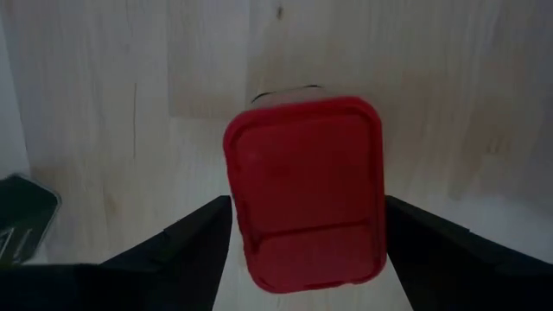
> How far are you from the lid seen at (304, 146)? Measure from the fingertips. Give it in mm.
36 mm
